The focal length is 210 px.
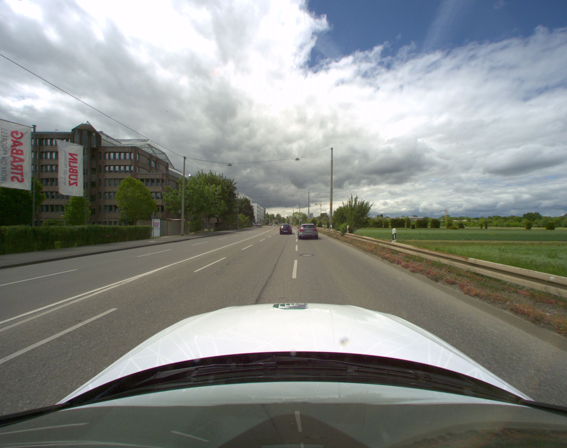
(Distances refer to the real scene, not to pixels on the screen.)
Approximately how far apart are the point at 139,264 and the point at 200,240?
13.4 m

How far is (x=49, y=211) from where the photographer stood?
4821cm

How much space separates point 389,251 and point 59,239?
19320 mm

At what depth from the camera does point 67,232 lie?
13950 mm

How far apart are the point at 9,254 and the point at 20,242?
0.69m

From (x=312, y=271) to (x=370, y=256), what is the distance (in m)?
3.70

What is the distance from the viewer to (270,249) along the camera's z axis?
12.3m

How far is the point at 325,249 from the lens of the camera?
11.8m

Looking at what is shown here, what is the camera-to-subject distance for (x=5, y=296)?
4675mm

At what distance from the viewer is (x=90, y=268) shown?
7.83 metres

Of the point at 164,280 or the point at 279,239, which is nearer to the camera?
the point at 164,280

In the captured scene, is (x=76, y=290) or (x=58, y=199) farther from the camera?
(x=58, y=199)

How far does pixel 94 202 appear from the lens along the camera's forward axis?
47568 mm

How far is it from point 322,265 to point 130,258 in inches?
360

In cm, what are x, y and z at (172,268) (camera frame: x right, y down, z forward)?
(-401, 159, 743)

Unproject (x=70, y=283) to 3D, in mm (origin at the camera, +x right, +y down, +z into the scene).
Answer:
(-5852, 1618, 5732)

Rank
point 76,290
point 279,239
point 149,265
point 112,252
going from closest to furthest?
point 76,290, point 149,265, point 112,252, point 279,239

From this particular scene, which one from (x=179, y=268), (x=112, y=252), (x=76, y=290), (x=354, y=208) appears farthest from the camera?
(x=354, y=208)

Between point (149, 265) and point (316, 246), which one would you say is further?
point (316, 246)

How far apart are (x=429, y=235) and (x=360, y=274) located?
50.8 metres

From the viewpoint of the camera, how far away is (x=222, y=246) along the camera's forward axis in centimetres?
1439

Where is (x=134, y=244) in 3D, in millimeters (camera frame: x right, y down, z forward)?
(-11890, 1644, 16507)

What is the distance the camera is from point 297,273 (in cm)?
635
